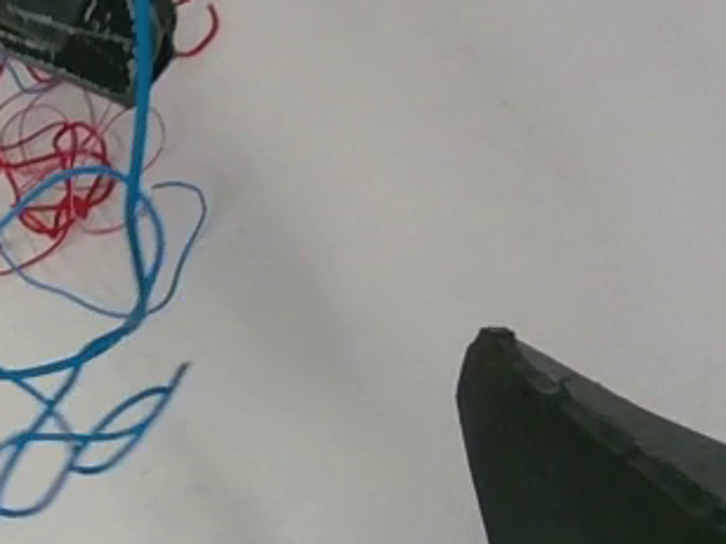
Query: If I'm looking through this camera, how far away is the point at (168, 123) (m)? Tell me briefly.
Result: The camera is 0.498 meters from the point at (168, 123).
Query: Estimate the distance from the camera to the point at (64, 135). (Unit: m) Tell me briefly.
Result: I'd say 0.494 meters.
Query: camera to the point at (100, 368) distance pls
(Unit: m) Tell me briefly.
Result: The camera is 0.461 meters from the point at (100, 368).
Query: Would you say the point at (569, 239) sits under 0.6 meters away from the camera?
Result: Yes.
